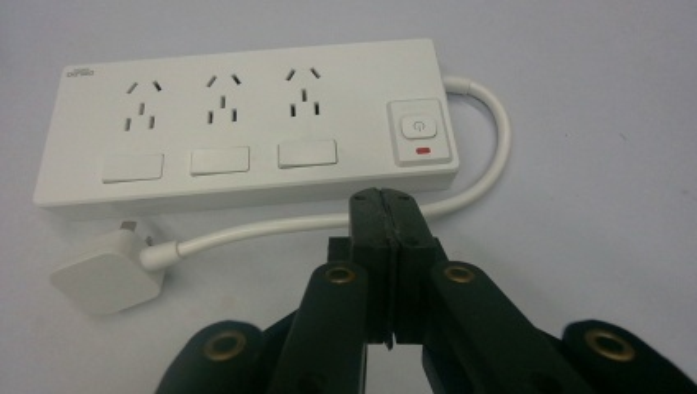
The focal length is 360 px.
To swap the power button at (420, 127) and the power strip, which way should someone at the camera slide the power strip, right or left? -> right
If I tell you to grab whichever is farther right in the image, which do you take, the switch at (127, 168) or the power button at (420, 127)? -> the power button
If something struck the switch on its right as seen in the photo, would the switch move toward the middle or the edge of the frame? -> the edge
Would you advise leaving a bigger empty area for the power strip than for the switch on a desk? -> yes
